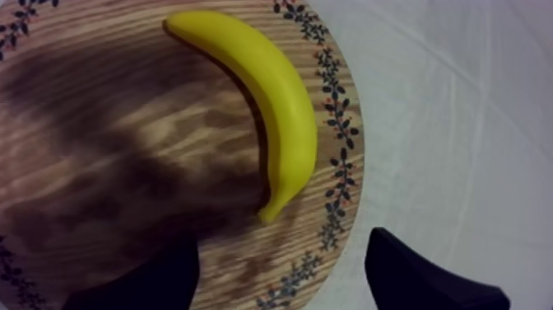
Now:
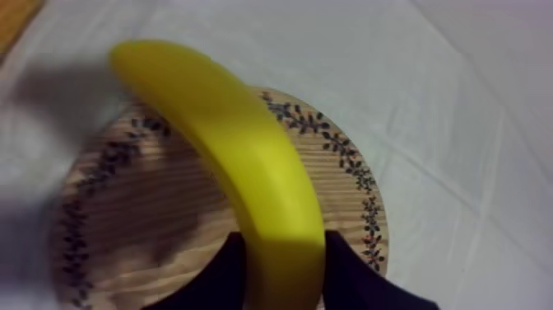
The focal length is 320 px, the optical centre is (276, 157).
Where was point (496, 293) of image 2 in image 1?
[511, 194]
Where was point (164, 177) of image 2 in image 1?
[53, 51]
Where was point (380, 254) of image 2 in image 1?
[351, 125]
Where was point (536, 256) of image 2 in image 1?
[549, 156]
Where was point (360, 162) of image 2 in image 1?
[303, 6]
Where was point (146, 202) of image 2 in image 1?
[35, 84]
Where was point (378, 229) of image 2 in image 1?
[342, 91]
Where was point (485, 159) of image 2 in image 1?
[477, 30]
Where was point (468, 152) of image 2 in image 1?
[454, 18]
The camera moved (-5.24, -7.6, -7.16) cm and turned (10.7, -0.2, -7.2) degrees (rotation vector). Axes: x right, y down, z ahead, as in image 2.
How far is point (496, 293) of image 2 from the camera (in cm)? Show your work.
Match in image 1: (511, 194)
Lens distortion: too large to triangulate
Depth ≈ 45.0 cm
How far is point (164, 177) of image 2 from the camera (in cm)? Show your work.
Match in image 1: (53, 51)
Lens distortion: too large to triangulate
Depth ≈ 25.8 cm
